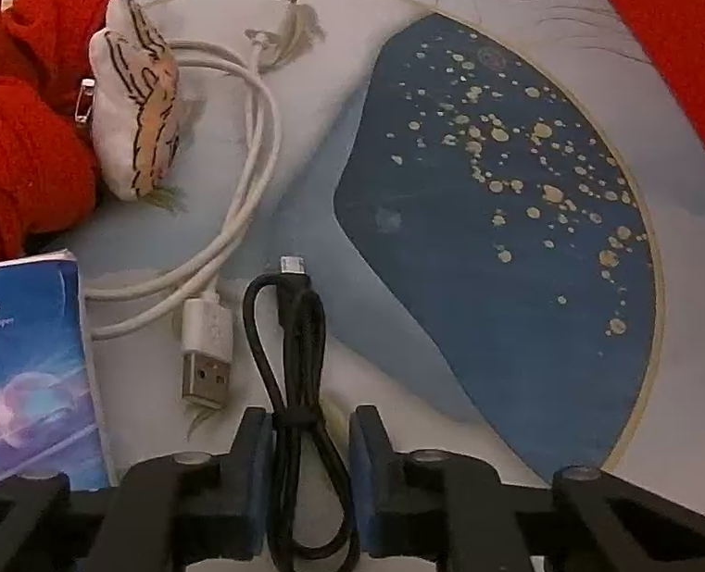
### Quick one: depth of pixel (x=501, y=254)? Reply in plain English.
Maybe 20.7 centimetres.

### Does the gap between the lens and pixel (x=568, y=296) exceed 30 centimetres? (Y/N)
N

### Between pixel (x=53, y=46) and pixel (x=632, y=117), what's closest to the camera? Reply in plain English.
pixel (x=53, y=46)

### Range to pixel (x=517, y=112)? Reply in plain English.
Its depth is about 24.1 centimetres.

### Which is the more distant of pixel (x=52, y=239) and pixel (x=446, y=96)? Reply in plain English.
pixel (x=446, y=96)

